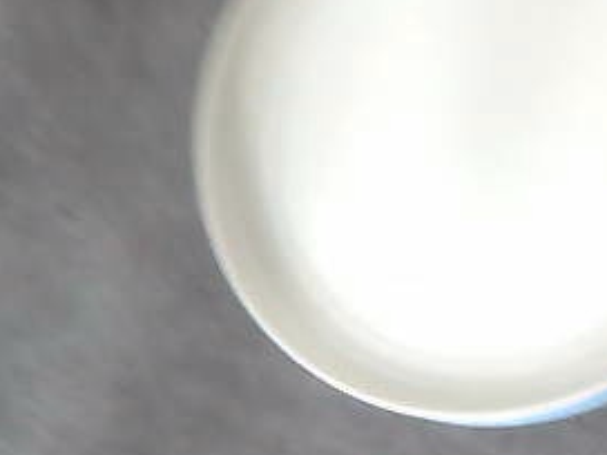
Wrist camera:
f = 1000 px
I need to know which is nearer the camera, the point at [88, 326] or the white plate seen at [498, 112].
The white plate seen at [498, 112] is nearer.
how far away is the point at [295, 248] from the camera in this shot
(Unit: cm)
About 38.0 cm.
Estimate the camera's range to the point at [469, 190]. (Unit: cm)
Approximately 35.7 cm.
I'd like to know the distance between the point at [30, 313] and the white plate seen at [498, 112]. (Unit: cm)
Just about 22.4 cm.
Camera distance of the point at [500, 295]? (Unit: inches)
Around 13.6 in.
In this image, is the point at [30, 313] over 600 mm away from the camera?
Nope.
